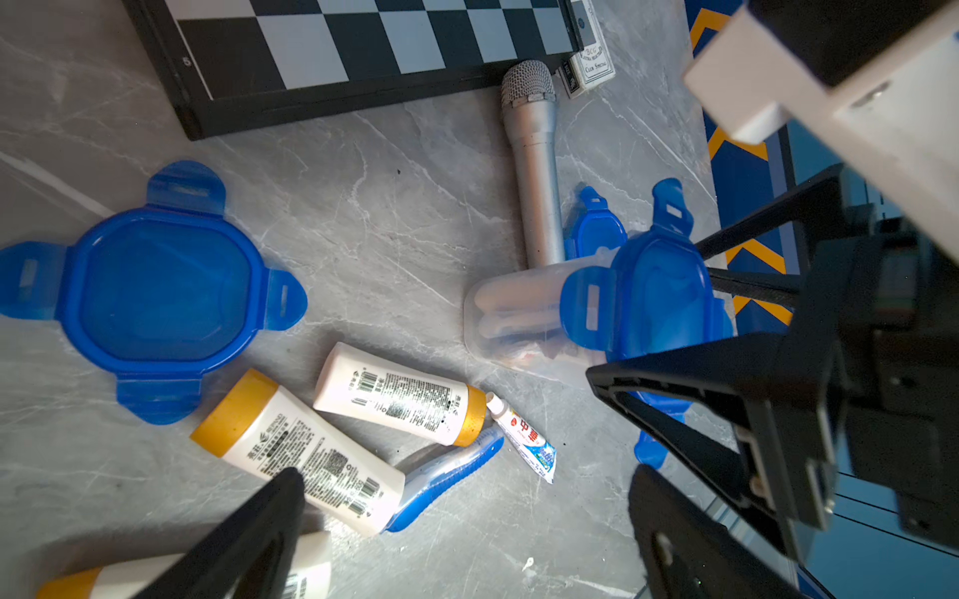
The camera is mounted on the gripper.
gripper move toward the black-and-white chessboard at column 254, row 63: left by 111 millimetres / up by 110 millimetres / forward by 144 millimetres
gripper line-up move for the silver microphone: right by 47 millimetres / up by 101 millimetres
gripper advance to level with the toothpaste tube at column 537, row 452: 141 millimetres
the toothpaste tube at column 537, row 452 lateral offset from jaws: right by 60 millimetres
the lid at column 161, row 294 camera distance: 173 millimetres
TCP centering move for the lid at column 161, row 294: left by 158 millimetres / up by 10 millimetres
remaining stroke from the fingertips to the silver microphone: 244 millimetres
